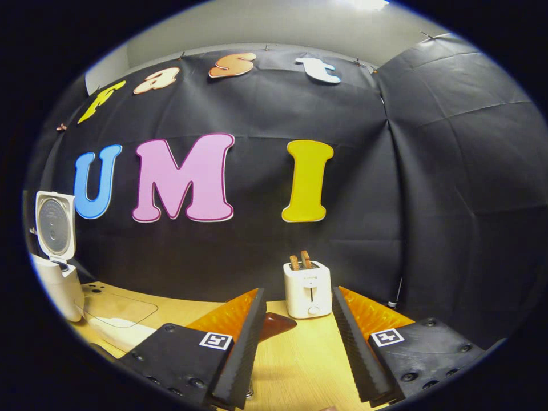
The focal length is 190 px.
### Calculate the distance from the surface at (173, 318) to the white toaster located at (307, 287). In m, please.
~0.432 meters

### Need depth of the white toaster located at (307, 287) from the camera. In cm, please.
Close to 41.1 centimeters.

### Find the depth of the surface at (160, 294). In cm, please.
53.1 centimeters or so.

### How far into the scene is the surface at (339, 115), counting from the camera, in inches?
I'd estimate 23.6 inches.

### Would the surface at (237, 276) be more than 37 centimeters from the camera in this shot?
Yes

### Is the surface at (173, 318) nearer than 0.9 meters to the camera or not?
Yes

